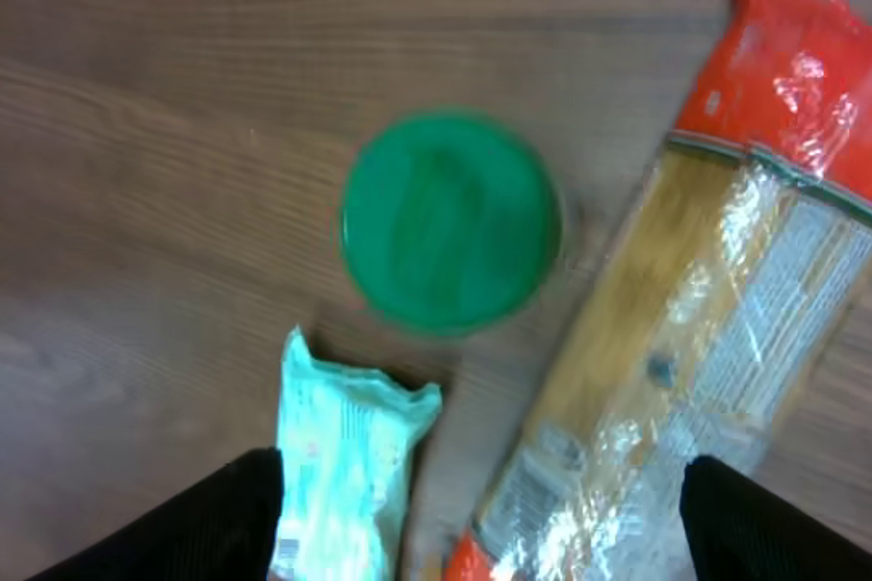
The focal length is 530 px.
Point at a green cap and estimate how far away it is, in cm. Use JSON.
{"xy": [449, 215], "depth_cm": 15.1}
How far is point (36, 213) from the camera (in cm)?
31.2
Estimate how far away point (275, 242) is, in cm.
26.7
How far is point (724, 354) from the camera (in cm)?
17.8
